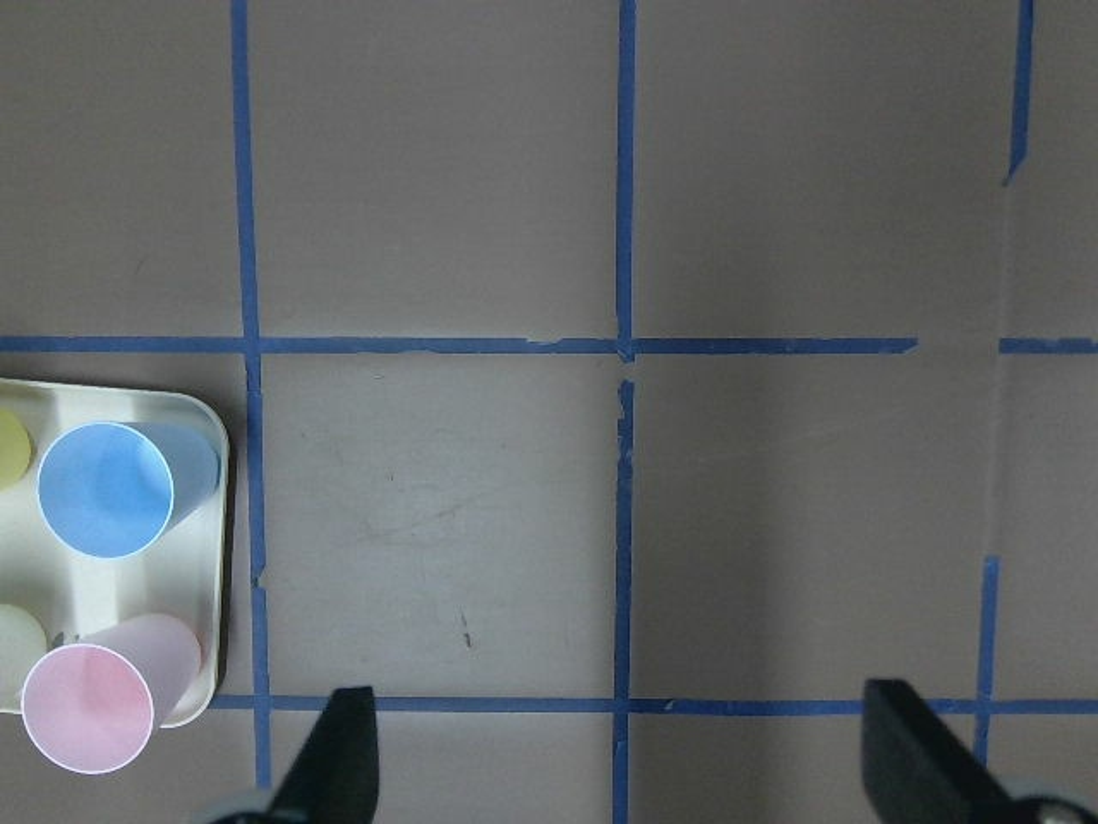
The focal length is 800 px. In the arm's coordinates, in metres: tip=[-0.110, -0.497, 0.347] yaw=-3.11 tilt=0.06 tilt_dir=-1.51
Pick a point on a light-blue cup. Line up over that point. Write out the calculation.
Light-blue cup: at (120, 484)
Where the gripper would land: (578, 473)
Offset right in the picture ≈ -0.285 m
Offset up in the picture ≈ 0.001 m
Picture right, in the arm's axes = (cos(yaw), sin(yaw)) = (cos(-3.11), sin(-3.11)) = (-1.000, -0.032)
Picture up, in the arm's axes = (-sin(yaw), cos(yaw)) = (0.032, -1.000)
Move = offset right × picture right + offset up × picture up = -0.285 × (-1.000, -0.032) + 0.001 × (0.032, -1.000) = (0.285, 0.008) m
New position = tip + move = (-0.110, -0.497) + (0.285, 0.008) = (0.175, -0.489) m
Distance to move = √(0.285² + 0.008²) = 0.285 m
Already lined up (within 0.02 m)? 0.285 ≥ 0.02, so no
